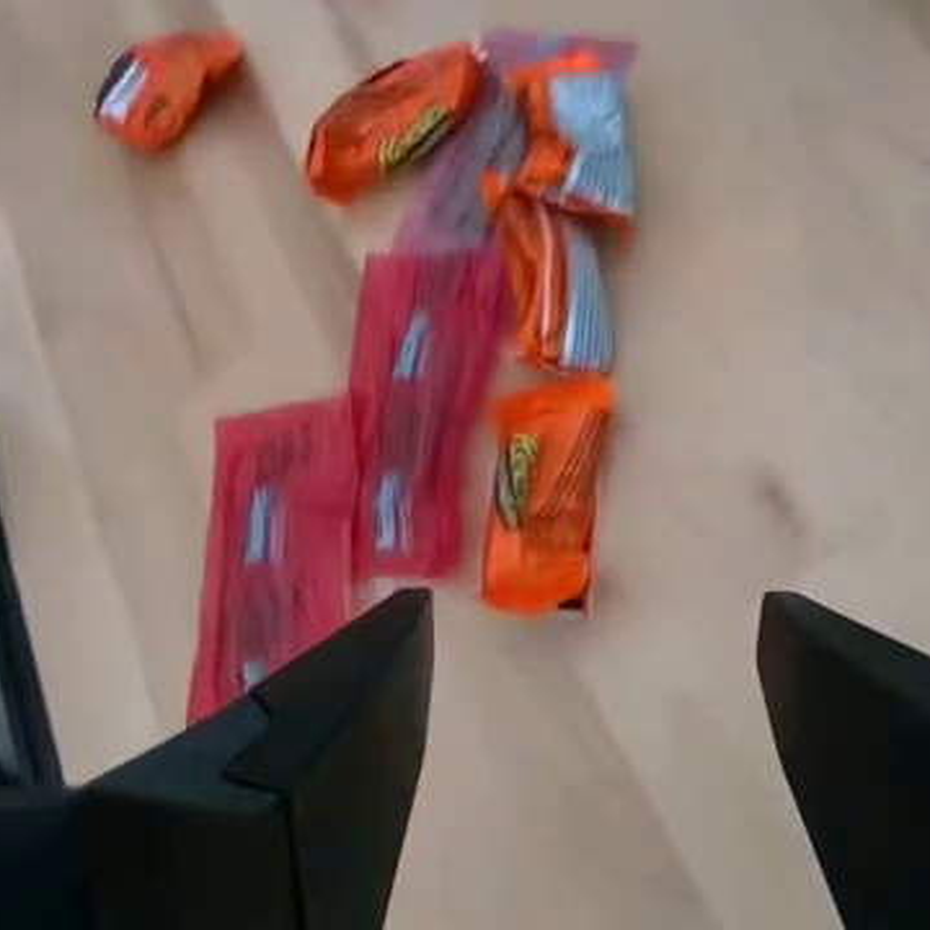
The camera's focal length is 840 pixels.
**Question:** Does moving the red packet @ x=285, y=461 leftward, as the camera sees it, eat into the gap between it and the orange packet @ x=554, y=414?
**Answer:** No

**Question:** Tap the orange packet @ x=554, y=414 on its right side, camera view. Does the orange packet @ x=554, y=414 end up closer or farther, relative to the red packet @ x=285, y=461?
**Answer:** Closer

